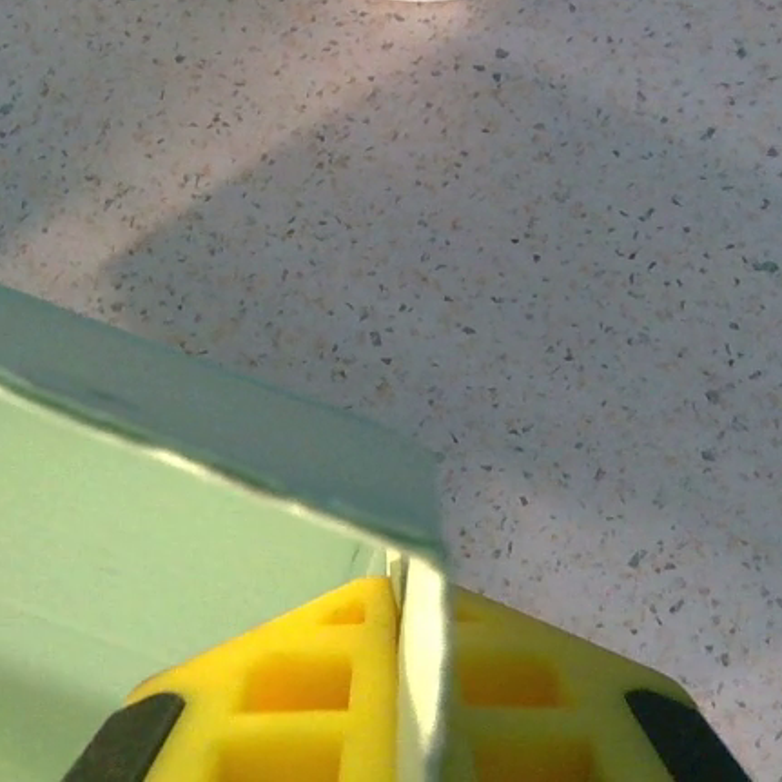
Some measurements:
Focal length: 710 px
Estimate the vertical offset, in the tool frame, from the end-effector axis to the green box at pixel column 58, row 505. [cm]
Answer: down: 5.4
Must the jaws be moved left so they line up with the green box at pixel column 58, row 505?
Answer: Yep.
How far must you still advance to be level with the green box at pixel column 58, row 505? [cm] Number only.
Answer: 9.1
